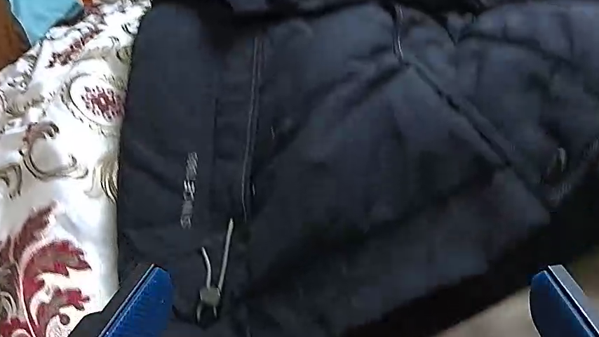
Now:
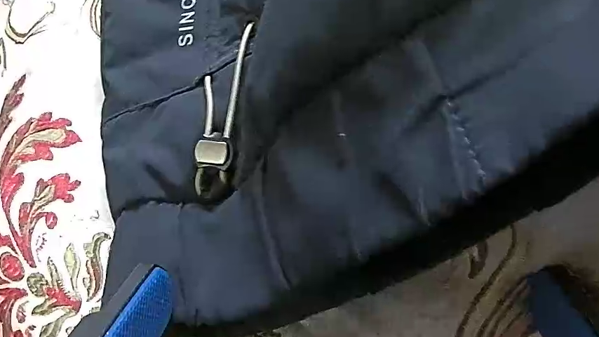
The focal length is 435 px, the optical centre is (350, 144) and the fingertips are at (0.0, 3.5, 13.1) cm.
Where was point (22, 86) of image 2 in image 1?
[48, 215]
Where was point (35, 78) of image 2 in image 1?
[58, 212]
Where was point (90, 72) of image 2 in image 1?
[103, 221]
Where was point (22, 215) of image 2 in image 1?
[40, 310]
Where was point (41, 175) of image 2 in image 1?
[58, 285]
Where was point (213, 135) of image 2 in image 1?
[211, 287]
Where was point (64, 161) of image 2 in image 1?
[77, 280]
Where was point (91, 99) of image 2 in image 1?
[103, 241]
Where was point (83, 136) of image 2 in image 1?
[92, 265]
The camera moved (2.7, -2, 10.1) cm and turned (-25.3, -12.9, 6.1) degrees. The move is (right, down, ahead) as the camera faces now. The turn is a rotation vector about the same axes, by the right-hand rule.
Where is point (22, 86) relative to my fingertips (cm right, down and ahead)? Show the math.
Match in image 1: (48, 215)
Lens distortion: significant, but it mostly cancels in the depth
Without the rotation = (48, 215) rotated by (25.3, 12.9, -6.1) degrees = (172, 46)
Parallax in x = 172 - 22 = 150 px
Pixels from centre = 172 - 350 = -178 px
Depth = (focal length · move right - pixels from centre · move ahead) / parallax = (435 · 2.7 - (-178) · 10.1) / 150 = (1174.5 - (-1797.8)) / 150 = 2972.3 / 150 = 19.8 cm
Right of the camera ≈ -19.1 cm
Down from the camera ≈ -3.4 cm
Offset = (right, down, depth) - fingertips = (-19.1, -3.4, 19.8) - (0.0, 3.5, 13.1) = (-19.1, -6.9, 6.7) cm
Between the fingers? no
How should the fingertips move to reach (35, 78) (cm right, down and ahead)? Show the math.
Match in image 1: (58, 212)
Lens distortion: significant, but it mostly cancels in the depth
Without the rotation = (58, 212) rotated by (25.3, 12.9, -6.1) degrees = (179, 42)
Parallax in x = 179 - 35 = 144 px
Pixels from centre = 179 - 350 = -171 px
Depth = (focal length · move right - pixels from centre · move ahead) / parallax = (435 · 2.7 - (-171) · 10.1) / 144 = (1174.5 - (-1727.1)) / 144 = 2901.6 / 144 = 20.1 cm
Right of the camera ≈ -18.3 cm
Down from the camera ≈ -3.9 cm
Offset = (right, down, depth) - fingertips = (-18.3, -3.9, 20.1) - (0.0, 3.5, 13.1) = (-18.3, -7.4, 7.0) cm
Between the fingers? no
